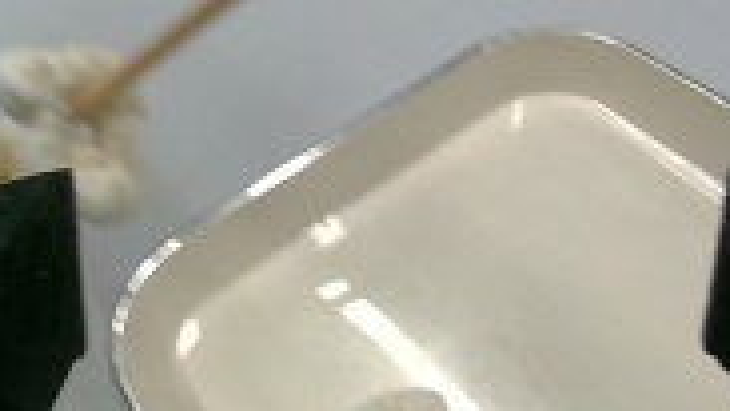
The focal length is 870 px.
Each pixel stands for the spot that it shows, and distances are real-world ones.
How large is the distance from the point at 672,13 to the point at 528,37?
5.2 cm

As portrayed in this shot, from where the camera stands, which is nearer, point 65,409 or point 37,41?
point 65,409

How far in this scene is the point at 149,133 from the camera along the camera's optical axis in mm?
269

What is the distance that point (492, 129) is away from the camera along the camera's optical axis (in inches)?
9.40

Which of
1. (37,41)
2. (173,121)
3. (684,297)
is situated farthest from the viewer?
(37,41)

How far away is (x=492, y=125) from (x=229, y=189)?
0.248 ft

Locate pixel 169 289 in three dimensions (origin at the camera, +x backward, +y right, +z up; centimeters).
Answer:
(-21.2, -4.8, -2.0)

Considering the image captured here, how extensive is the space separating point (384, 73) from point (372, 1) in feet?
0.12

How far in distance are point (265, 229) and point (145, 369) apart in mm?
46

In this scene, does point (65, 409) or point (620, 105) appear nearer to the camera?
point (65, 409)

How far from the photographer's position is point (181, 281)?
0.702 ft

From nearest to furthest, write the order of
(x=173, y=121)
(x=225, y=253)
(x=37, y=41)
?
(x=225, y=253) → (x=173, y=121) → (x=37, y=41)

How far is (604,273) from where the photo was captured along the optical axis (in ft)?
0.66

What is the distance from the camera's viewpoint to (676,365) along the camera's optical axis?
0.18 metres

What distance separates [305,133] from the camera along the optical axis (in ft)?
0.84

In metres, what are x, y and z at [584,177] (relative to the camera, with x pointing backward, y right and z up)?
(-0.221, 0.055, 0.007)

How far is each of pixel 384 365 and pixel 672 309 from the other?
6.4cm

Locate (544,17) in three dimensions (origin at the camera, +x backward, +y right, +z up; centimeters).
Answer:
(-26.7, 5.5, 5.8)

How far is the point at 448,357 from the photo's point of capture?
19.6cm

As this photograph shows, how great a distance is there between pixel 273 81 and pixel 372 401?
0.12 meters

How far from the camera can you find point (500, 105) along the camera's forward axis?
24.2cm

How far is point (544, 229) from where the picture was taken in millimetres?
213
